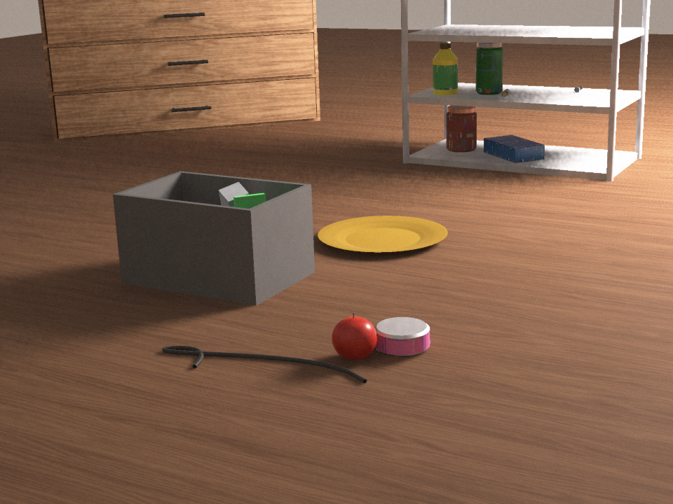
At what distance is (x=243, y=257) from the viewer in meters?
1.766

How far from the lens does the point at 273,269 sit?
1817mm

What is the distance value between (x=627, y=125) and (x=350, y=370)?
6.709 feet

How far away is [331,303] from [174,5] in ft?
5.861

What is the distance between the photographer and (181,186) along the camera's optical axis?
2.033 meters

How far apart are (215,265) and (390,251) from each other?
1.229 feet

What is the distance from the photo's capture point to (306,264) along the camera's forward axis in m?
1.916

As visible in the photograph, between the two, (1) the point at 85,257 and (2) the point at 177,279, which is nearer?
(2) the point at 177,279

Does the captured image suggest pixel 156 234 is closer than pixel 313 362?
No

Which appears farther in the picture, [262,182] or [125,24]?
[125,24]

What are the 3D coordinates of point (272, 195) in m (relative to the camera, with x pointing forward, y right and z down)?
(1.934, -0.120, -0.106)

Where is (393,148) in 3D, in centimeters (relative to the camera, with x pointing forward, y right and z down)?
(302.6, 16.7, -30.5)

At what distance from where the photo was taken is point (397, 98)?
3912mm

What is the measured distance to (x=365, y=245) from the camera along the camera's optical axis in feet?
6.848

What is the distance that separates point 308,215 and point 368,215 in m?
0.433

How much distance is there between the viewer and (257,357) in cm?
155.4

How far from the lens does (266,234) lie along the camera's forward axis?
178.3cm

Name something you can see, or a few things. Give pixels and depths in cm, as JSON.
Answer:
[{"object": "can", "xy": [402, 337], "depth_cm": 153.5}]
